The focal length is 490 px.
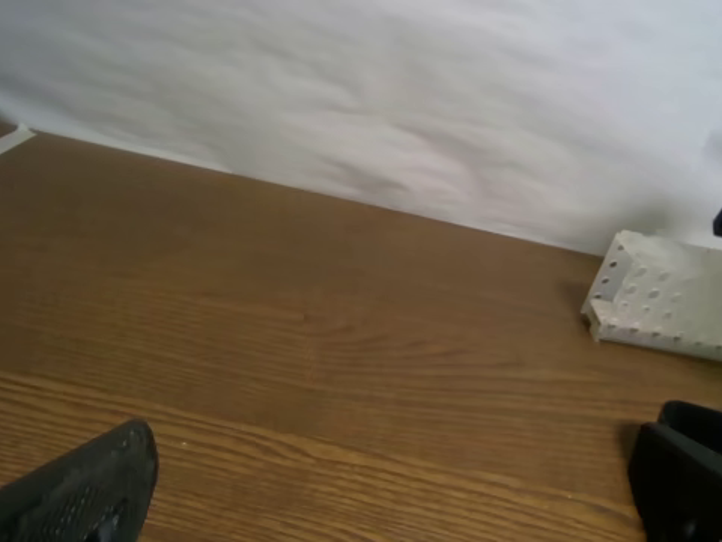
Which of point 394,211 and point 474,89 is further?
point 394,211

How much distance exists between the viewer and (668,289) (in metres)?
0.424

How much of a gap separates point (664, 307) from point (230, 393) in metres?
0.383

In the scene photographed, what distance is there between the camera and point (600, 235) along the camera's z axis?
0.607m

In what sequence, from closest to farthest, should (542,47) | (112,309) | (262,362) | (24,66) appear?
(262,362) → (112,309) → (542,47) → (24,66)

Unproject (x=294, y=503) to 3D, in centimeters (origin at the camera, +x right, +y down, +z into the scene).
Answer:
(-3.6, 12.8, 26.9)

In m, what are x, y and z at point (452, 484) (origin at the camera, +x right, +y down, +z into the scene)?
(0.056, 0.130, 0.293)

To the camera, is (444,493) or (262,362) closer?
(444,493)

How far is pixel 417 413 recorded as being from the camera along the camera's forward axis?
34.0 cm

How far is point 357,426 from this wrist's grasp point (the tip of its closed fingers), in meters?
0.235

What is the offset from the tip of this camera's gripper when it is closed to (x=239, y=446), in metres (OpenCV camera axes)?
(-0.078, 0.069, 0.200)

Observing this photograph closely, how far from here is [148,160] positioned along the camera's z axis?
648 millimetres

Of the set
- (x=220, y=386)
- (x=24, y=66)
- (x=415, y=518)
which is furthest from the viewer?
(x=24, y=66)

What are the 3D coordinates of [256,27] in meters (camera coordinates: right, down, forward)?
(-0.118, -0.276, 0.560)

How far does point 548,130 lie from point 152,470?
56.4 cm

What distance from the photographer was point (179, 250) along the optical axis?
47.3 cm

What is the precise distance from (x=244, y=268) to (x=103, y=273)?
0.116m

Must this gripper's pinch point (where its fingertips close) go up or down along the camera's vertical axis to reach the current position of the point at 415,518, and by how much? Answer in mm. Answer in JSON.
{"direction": "down", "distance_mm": 103}

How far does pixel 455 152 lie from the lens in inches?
23.21

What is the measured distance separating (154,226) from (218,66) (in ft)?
0.722

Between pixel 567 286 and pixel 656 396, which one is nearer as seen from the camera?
pixel 656 396

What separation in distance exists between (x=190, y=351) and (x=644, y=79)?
53.5 cm

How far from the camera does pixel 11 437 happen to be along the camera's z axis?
28.0cm

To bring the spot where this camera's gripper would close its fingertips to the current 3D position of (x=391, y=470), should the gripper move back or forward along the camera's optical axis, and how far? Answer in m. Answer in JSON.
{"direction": "forward", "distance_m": 0.200}

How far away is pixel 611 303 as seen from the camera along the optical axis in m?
0.450

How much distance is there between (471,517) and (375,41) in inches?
18.98

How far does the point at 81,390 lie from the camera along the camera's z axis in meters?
0.315
